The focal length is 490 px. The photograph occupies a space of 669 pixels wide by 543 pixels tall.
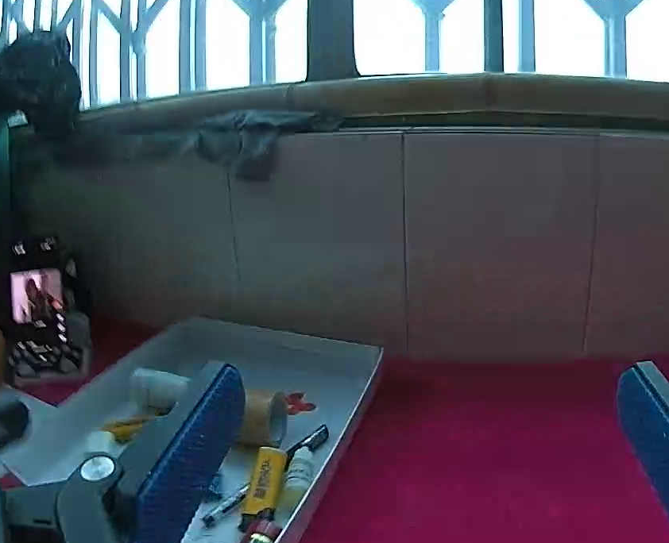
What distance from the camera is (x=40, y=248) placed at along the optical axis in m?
0.534

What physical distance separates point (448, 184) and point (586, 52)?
0.339 meters

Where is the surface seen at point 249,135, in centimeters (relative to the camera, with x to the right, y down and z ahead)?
(-9.3, -14.1, 50.1)

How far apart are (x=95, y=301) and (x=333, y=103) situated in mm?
441

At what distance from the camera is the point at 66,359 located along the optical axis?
0.504 metres

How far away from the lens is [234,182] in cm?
53.1

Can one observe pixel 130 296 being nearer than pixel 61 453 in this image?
No

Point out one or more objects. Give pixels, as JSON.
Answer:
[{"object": "tray", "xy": [354, 396]}]

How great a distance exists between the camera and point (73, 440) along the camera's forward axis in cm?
40.4

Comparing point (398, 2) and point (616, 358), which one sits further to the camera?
point (398, 2)

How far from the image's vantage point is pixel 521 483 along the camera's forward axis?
0.337 metres

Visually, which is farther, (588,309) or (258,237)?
(258,237)

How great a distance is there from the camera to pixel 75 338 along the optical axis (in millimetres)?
551

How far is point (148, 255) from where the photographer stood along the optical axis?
0.598m

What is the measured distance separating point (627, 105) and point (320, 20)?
0.389m

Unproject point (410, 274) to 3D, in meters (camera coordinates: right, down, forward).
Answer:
(0.079, 0.003, 0.509)

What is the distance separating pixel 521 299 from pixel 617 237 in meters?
0.121

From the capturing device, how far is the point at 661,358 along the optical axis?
17.82 inches
